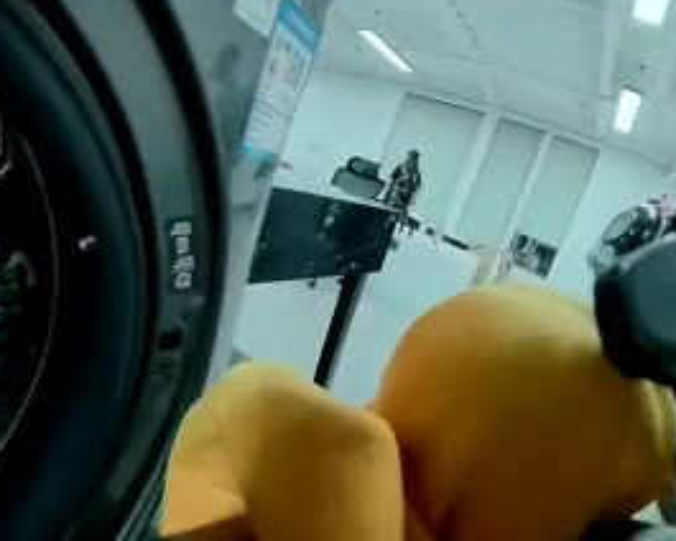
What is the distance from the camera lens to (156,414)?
291 millimetres

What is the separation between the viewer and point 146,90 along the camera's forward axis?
189mm

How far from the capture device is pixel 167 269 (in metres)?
0.255

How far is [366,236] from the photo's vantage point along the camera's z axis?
77.2 centimetres

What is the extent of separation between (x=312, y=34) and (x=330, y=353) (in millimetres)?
753

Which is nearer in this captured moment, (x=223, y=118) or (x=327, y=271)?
(x=223, y=118)

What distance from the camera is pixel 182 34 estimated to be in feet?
0.592

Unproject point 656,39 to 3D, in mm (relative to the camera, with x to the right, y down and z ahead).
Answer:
(2350, -1920, 2158)

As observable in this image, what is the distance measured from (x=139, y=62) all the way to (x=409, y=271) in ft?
10.126

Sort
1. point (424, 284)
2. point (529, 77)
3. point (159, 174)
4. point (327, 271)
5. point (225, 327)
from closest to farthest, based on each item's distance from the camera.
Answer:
1. point (159, 174)
2. point (225, 327)
3. point (327, 271)
4. point (424, 284)
5. point (529, 77)

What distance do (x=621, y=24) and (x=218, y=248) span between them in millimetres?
3276

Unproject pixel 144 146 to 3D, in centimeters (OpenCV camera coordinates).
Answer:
(-10.6, -6.7, 20.5)

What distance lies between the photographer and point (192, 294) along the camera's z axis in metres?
0.285

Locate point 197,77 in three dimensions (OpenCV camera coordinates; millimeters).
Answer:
(-77, -103, 201)

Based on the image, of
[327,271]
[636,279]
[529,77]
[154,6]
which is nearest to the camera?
[636,279]

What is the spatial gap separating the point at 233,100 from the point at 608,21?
3.243 m

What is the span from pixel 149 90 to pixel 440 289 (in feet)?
10.056

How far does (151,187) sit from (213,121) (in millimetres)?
51

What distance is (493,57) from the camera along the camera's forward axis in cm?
400.6

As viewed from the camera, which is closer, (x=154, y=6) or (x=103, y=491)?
(x=154, y=6)

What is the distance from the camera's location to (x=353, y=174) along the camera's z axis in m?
3.403

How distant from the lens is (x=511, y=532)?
0.064m

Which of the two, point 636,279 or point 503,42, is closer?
point 636,279
